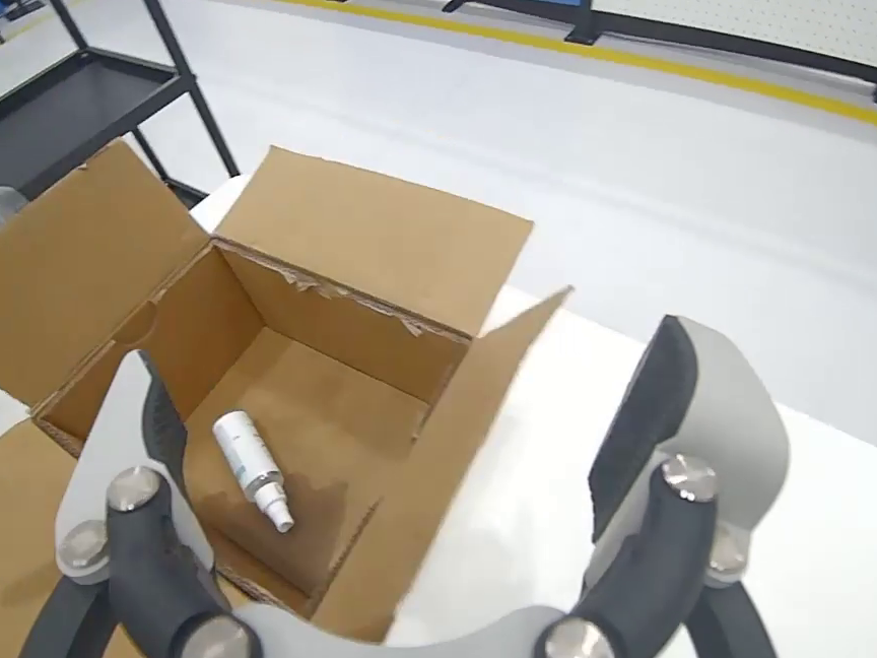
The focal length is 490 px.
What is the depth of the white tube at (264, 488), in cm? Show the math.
Actual size ≈ 12.8 cm
Opposite edges: (226, 414), (286, 530)
Size in pixels = sqrt((286 - 226)^2 + (530 - 414)^2) = 131 px
Distance = focal length * actual size / size in pixels = 490 * 12.8 / 131 = 47.9 cm
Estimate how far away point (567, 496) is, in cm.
45.5
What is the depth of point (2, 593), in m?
0.295
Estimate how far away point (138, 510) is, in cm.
7.7
